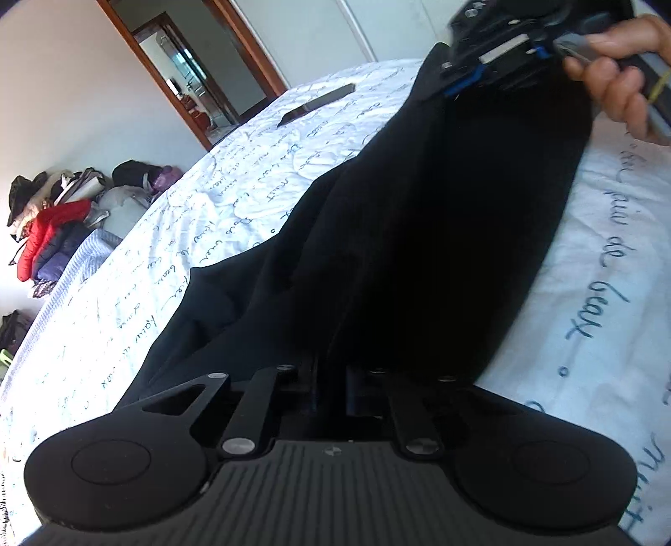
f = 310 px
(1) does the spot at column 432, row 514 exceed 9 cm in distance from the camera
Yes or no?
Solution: No
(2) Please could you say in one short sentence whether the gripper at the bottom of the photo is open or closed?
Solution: The gripper at the bottom looks mostly closed, with its fingers close together at the edge of the fabric.
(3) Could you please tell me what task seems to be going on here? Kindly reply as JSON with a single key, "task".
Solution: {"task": "handling a garment or cloth on a bed with two grippers, possibly to fold or spread it"}
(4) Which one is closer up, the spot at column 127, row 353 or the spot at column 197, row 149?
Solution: The spot at column 127, row 353
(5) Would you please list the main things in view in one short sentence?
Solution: I can see two grippers, a hand, a black cloth, a bed with a white sheet that has writing on it, a flat dark object like a phone, a pile of clothes, and a wood-framed doorway.
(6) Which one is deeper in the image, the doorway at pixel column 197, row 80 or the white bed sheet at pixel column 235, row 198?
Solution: The doorway
